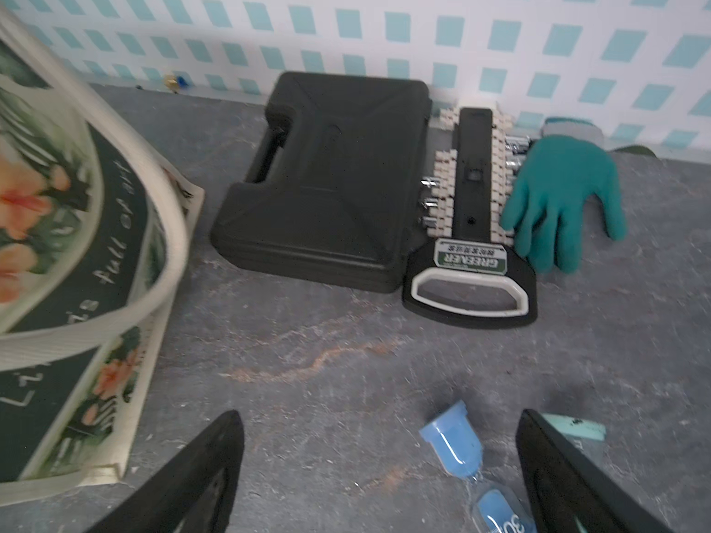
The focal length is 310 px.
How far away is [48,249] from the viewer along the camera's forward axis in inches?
8.27

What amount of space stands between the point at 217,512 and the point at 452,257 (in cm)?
27.3

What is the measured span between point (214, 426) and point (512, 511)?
0.230 metres

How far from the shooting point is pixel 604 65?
318 mm

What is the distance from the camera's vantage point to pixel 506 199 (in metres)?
0.333

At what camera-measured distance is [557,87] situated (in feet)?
1.159

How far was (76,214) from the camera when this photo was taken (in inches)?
8.89

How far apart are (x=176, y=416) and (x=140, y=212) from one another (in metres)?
0.179

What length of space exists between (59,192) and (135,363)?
0.158m

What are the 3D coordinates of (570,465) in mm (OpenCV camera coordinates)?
(49, 43, 68)

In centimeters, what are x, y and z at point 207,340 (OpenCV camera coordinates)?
(-15.0, 7.1, 33.4)

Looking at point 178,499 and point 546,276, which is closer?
point 178,499

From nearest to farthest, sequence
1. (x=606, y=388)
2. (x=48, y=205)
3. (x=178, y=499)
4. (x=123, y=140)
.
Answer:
(x=178, y=499) < (x=48, y=205) < (x=123, y=140) < (x=606, y=388)

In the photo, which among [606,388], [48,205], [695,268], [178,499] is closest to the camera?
[178,499]

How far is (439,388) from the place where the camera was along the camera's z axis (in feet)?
0.921

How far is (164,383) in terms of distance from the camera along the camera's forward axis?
0.324 metres

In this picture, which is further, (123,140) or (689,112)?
(689,112)

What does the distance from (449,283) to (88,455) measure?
338 millimetres

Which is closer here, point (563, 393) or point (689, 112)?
point (563, 393)

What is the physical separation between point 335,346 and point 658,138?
46.9cm

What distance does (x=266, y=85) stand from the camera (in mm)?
491

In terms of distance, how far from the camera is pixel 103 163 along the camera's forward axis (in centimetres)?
24.9

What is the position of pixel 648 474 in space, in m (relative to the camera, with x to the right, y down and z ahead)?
(0.236, 0.156, 0.232)
